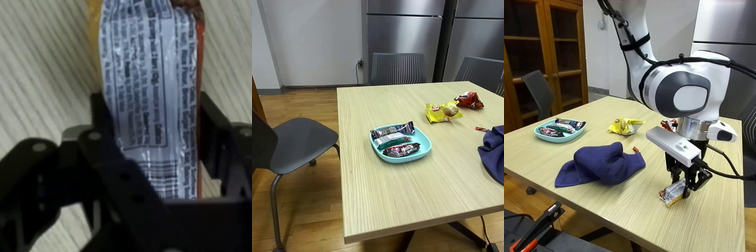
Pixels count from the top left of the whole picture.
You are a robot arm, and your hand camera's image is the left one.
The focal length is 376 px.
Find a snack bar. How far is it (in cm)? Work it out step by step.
Location: (149, 50)
Edge pixels: (97, 76), (201, 80)
Span in pixels = √((201 - 97)² + (80 - 76)²) = 104 px
Real span ≈ 4.1 cm
Depth = focal length · real span / span in pixels = 376 · 4.1 / 104 = 14.8 cm
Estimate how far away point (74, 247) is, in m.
0.203
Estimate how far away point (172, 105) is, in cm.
14.8
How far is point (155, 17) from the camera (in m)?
0.140
